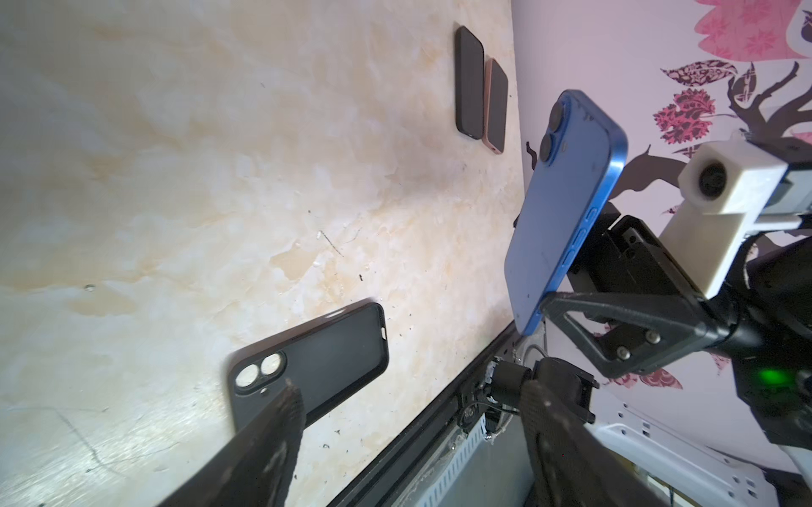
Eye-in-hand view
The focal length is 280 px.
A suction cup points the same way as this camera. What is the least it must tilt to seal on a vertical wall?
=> 43 degrees
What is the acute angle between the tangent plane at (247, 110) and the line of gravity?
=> 90 degrees
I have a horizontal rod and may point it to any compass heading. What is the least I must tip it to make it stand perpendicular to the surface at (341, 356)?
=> 88 degrees
